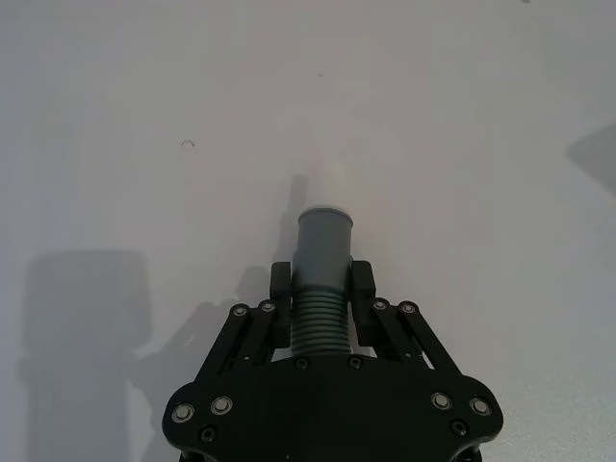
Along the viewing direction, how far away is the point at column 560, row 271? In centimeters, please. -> 17.8
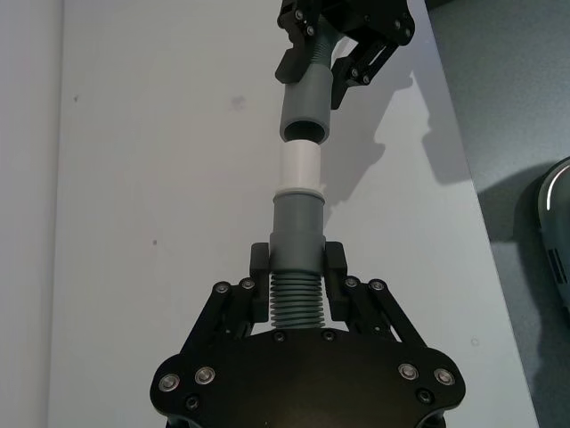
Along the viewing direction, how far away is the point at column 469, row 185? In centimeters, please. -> 26.6
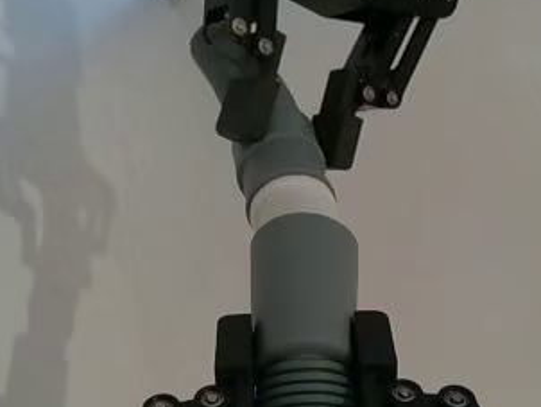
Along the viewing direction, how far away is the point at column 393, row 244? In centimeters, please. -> 66.5
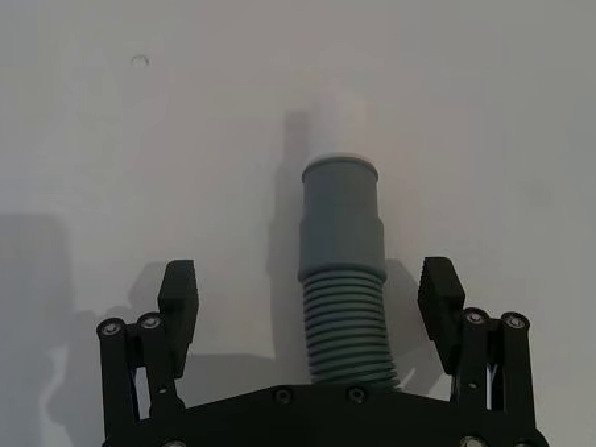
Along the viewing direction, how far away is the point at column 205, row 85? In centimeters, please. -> 21.0
